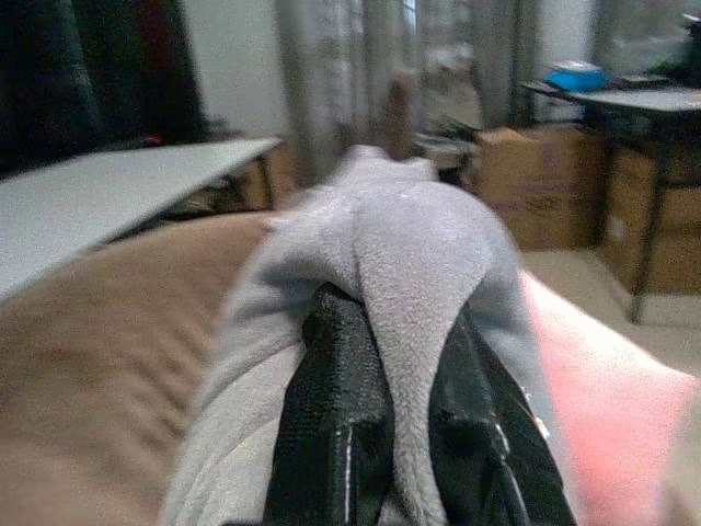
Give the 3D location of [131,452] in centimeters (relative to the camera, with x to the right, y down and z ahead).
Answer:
(-21.4, 18.4, 43.2)

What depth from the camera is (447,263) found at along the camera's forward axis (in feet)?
0.233

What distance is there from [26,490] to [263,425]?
37.2 cm

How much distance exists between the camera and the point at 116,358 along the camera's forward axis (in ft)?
1.536

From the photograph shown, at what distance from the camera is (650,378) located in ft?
1.601

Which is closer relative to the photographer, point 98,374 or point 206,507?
point 206,507

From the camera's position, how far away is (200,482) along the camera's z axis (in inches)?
3.52

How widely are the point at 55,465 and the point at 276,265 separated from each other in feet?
1.283

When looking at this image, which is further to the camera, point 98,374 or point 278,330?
point 98,374

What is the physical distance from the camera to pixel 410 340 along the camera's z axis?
0.065 m

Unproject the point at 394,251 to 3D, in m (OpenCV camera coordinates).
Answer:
(0.007, -0.002, 0.074)

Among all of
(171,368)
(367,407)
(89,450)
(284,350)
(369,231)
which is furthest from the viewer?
(171,368)

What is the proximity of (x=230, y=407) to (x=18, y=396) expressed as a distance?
393 millimetres

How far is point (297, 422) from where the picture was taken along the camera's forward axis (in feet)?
0.199

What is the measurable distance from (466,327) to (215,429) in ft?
0.210

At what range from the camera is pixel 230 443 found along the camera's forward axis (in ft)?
0.306

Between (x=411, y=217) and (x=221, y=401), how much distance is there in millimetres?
65

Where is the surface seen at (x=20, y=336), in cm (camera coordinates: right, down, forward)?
(-31.6, 7.1, 42.6)

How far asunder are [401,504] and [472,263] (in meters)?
0.037

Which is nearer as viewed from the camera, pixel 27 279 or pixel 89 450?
pixel 89 450

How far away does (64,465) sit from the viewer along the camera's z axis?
1.241 ft

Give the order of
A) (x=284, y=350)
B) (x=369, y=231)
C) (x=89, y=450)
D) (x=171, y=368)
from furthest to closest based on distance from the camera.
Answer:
(x=171, y=368)
(x=89, y=450)
(x=284, y=350)
(x=369, y=231)

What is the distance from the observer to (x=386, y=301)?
6.9cm
